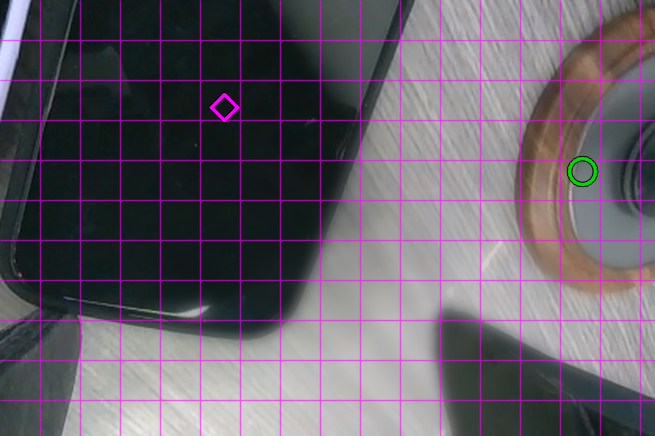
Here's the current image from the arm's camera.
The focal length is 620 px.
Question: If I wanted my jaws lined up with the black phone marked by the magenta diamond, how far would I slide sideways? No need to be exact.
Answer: 7mm left

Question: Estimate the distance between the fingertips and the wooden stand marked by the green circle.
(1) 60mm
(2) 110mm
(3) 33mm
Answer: 2

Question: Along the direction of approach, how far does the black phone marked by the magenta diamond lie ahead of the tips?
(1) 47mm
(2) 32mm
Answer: 2

